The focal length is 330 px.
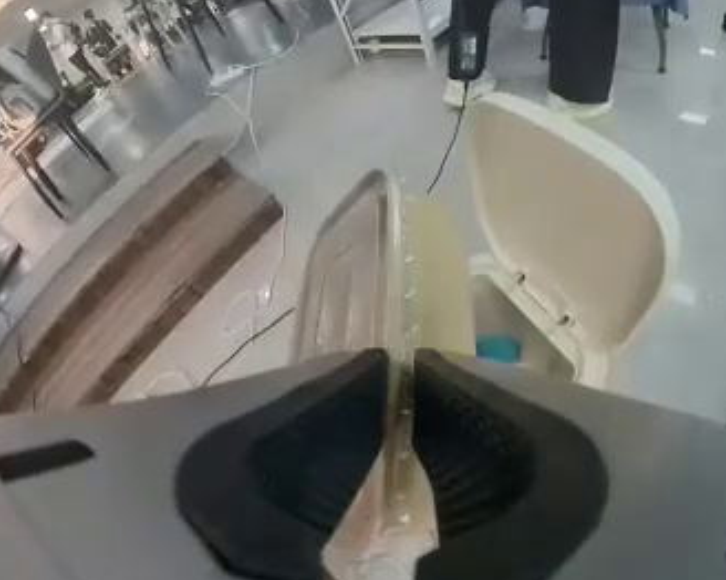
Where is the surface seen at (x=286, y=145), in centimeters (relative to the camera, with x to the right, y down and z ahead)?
(-37.9, -67.0, 148.1)

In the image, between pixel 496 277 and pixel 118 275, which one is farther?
pixel 118 275

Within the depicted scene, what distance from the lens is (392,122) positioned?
127.4 centimetres

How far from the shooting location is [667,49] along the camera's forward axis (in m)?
0.853

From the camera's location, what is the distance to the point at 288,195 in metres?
1.275

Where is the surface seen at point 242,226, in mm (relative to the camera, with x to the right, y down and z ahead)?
(-425, -206, 1143)

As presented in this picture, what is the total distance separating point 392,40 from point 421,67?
0.282 metres

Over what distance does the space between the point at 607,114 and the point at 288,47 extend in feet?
5.323

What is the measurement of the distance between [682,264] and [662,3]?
89.9 centimetres

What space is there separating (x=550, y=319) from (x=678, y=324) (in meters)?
0.509

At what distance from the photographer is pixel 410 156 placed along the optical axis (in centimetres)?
113.4

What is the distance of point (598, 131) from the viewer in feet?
2.781

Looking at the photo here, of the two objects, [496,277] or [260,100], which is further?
[260,100]

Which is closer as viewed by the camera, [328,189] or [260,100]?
[328,189]

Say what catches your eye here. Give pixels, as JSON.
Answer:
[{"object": "container", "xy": [379, 277]}]

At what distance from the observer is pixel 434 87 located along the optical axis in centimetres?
129.9

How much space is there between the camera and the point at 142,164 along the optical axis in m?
1.376

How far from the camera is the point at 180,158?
140.8 cm
